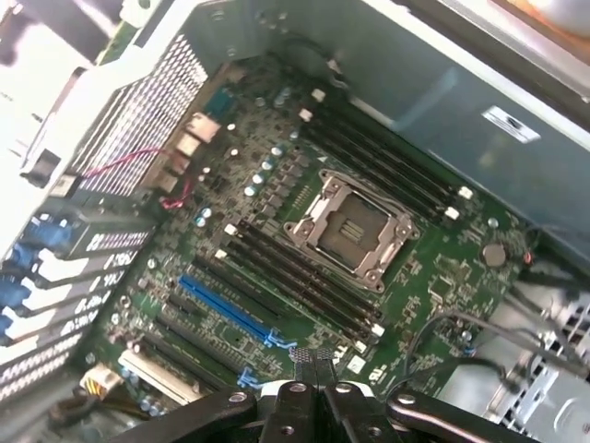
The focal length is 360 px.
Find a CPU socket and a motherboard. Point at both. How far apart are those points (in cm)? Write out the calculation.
CPU socket: pixel (353, 231), depth ~ 31.6 cm
Motherboard: pixel (318, 233), depth ~ 30.9 cm
Offset across the image ~ 3.1 cm
Depth offset = 31.6 - 30.9 = 0.7 cm
Straight-line distance = sqrt(offset across the image**2 + depth offset**2) = sqrt(3.1**2 + 0.7**2) = 3.2 cm
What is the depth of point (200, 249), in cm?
31.8
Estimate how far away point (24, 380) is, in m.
0.26
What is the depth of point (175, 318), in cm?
31.8
